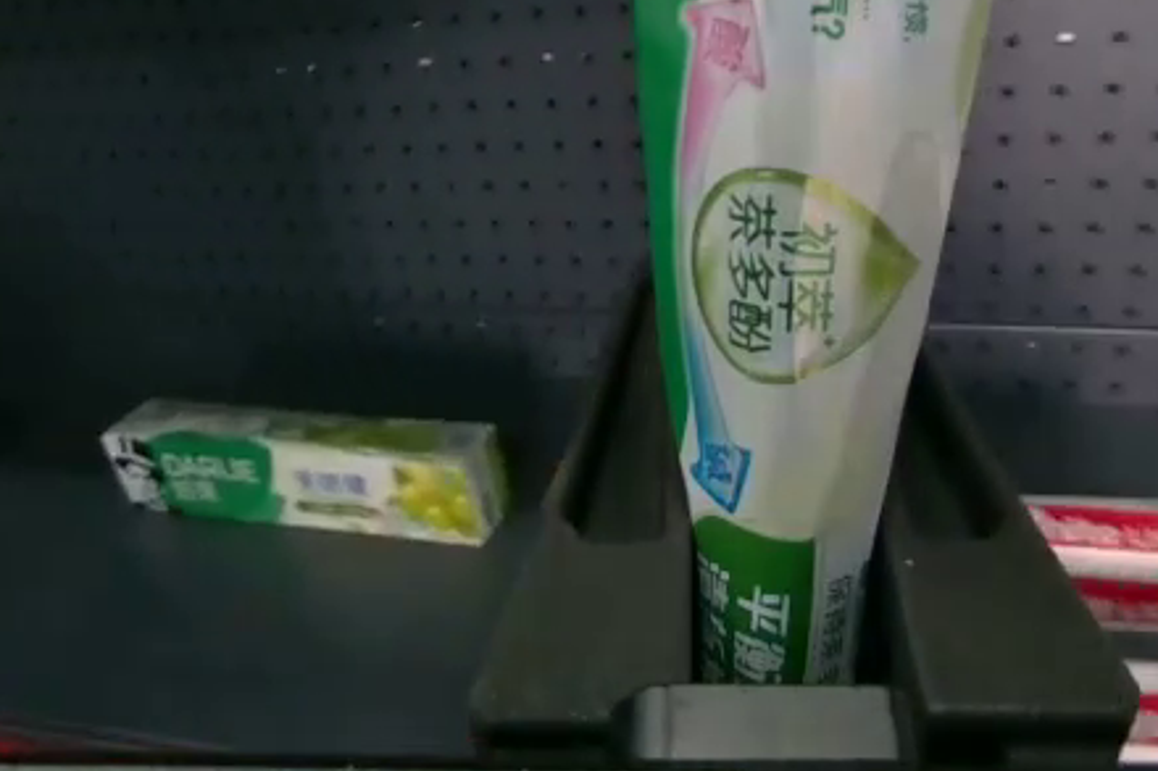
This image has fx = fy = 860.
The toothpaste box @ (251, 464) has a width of 0.066 meters.
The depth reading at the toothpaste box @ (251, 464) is 0.487 meters.
